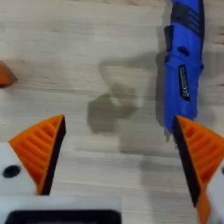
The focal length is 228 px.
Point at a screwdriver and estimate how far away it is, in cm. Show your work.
Position in the image: (184, 62)
Opposite edges: (162, 66), (203, 68)
Size in the image = √((203 − 162)² + (68 − 66)²) = 41 px
Actual size ≈ 5.6 cm
Distance = focal length × actual size / size in the image = 228 × 5.6 / 41 = 31.1 cm
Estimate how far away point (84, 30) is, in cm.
34.0
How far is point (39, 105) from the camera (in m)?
0.359
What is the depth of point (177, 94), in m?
0.311
